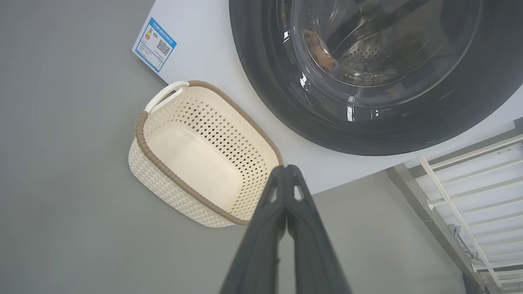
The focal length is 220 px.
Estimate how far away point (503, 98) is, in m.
0.327
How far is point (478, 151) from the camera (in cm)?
132.5
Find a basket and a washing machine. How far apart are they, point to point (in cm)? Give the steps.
Basket: at (205, 157), depth ≈ 53.6 cm
Washing machine: at (384, 65), depth ≈ 40.3 cm
Offset in the image plane ≈ 41.7 cm
Depth offset = 53.6 - 40.3 = 13.3 cm
Distance = √(offset in the image plane² + depth offset²) = √(41.7² + 13.3²) = 43.8 cm
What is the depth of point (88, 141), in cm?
37.3
